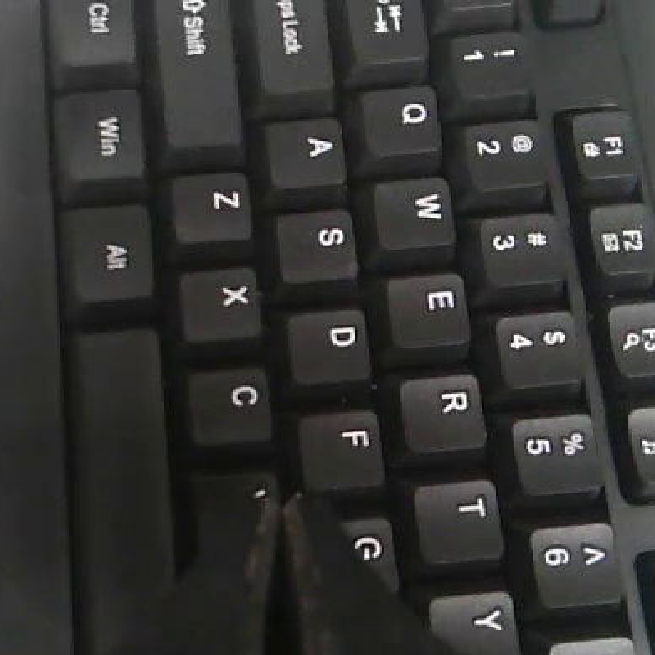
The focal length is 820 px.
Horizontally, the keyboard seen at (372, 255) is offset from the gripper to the right.
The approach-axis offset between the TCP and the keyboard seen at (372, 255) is 0.051 m.
